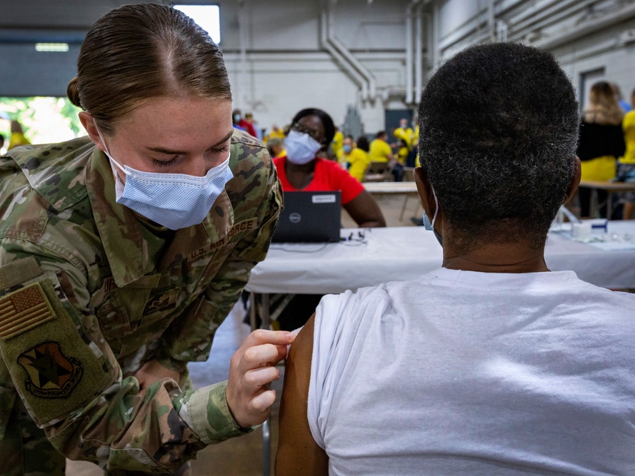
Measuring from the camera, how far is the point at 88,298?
93 centimetres

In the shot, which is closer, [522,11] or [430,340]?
[430,340]

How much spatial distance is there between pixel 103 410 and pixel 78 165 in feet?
1.50

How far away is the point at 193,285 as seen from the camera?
1199 mm

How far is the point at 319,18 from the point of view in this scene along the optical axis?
13.7 meters

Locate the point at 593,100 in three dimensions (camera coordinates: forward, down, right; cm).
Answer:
(491, -124, 249)

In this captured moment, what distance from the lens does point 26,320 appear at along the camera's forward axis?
84 centimetres

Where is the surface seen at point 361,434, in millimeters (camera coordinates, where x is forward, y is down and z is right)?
(644, 235, 53)

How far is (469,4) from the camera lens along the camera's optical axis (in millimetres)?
11538

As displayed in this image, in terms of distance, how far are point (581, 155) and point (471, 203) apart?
496 centimetres

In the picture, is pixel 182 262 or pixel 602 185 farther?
pixel 602 185

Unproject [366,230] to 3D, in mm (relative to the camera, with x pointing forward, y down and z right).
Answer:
(2597, -34, 233)

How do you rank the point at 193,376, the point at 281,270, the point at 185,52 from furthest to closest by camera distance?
the point at 193,376 → the point at 281,270 → the point at 185,52

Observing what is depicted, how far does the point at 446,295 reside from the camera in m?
0.67

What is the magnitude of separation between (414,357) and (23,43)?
1429 cm

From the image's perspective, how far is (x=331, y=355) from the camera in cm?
69

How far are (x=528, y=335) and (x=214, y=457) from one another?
1.72m

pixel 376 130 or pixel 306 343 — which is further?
pixel 376 130

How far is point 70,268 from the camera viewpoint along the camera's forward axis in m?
0.90

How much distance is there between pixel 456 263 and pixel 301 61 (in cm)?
1390

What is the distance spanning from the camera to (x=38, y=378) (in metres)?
0.86

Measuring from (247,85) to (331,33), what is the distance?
2.49m

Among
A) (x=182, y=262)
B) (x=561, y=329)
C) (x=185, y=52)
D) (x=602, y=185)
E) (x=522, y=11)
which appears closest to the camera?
(x=561, y=329)
